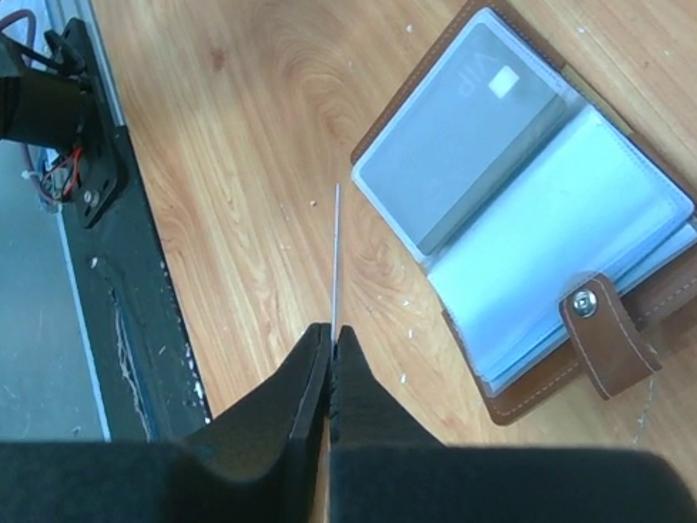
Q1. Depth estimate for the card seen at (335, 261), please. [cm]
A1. 31.7cm.

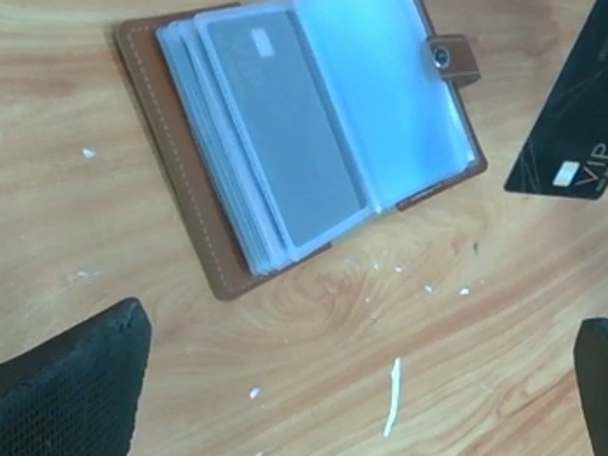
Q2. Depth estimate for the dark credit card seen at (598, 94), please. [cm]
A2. 27.1cm.

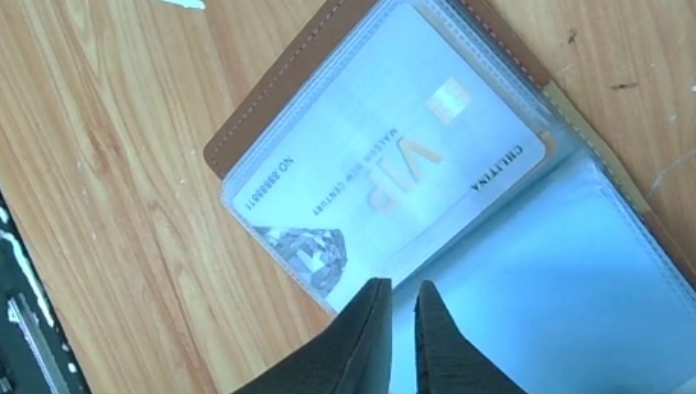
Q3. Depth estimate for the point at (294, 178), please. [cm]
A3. 19.7cm.

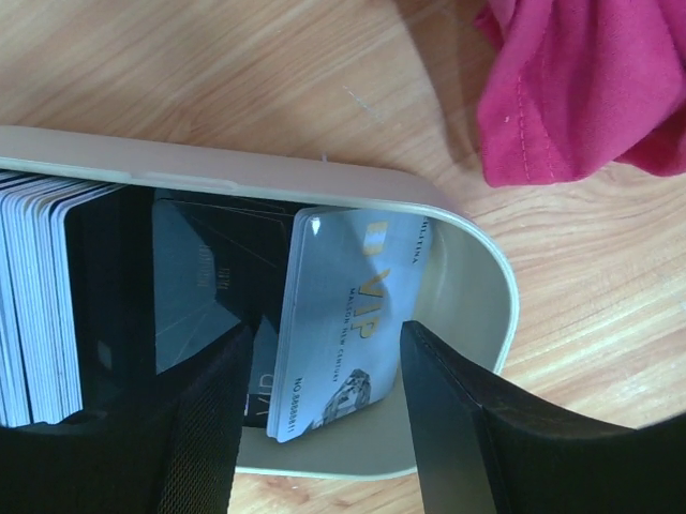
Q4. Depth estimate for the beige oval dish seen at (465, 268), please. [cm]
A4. 15.8cm.

